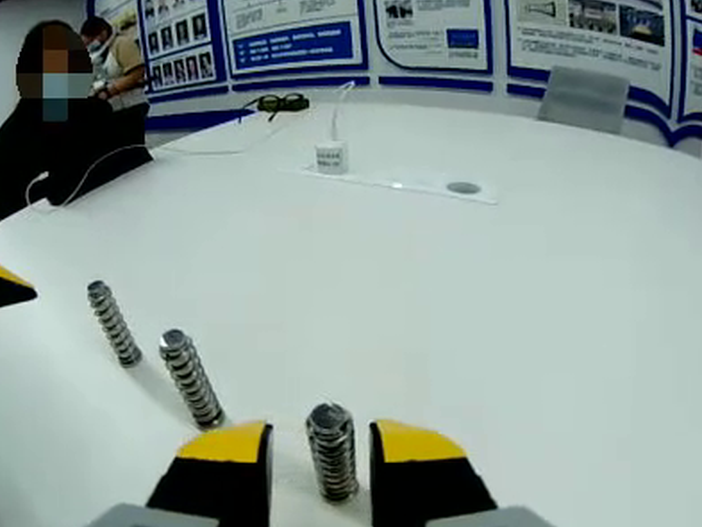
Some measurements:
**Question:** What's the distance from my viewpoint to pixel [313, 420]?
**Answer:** About 4.3 inches from the camera.

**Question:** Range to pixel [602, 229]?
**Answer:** Looks like 12.7 inches.

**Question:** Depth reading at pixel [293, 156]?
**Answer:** Depth: 22.5 inches.

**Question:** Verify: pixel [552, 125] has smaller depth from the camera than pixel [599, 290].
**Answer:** no

